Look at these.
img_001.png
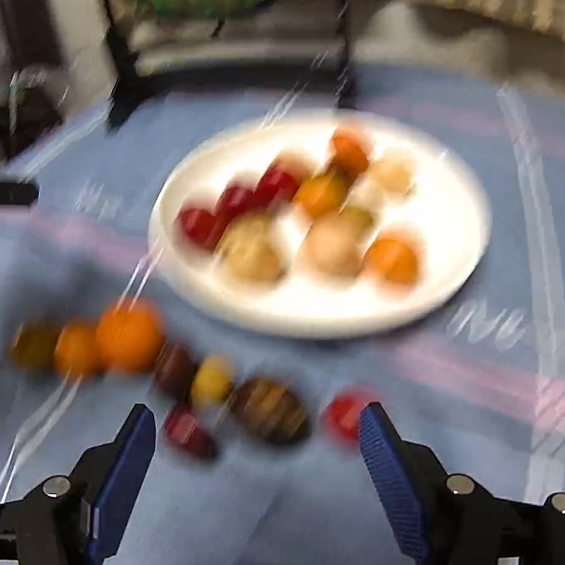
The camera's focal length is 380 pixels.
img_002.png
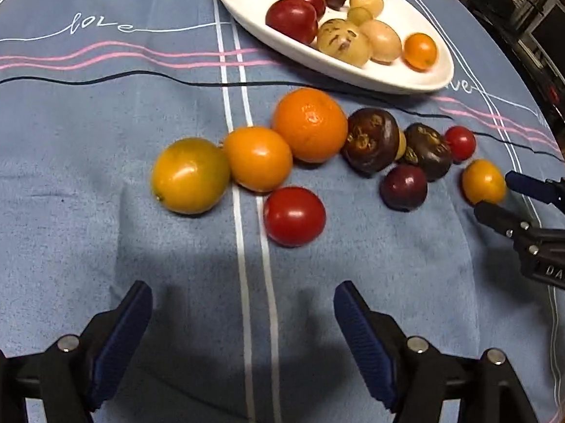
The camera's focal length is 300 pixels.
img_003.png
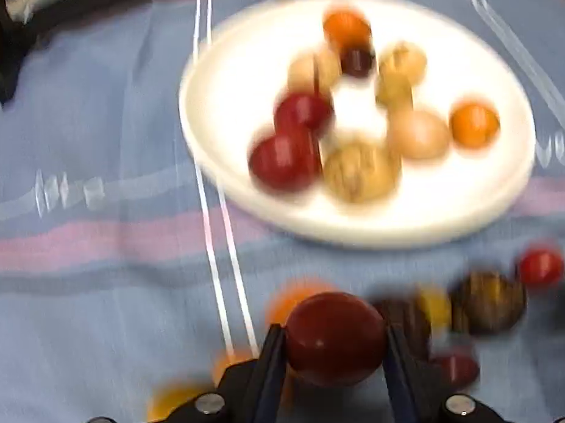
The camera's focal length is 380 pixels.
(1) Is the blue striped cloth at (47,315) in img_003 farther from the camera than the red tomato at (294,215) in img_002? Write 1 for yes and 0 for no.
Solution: 1
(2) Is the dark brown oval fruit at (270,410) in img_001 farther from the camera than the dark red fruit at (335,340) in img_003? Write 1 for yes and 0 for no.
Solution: 1
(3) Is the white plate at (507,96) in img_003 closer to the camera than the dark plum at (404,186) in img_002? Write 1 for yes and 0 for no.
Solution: 0
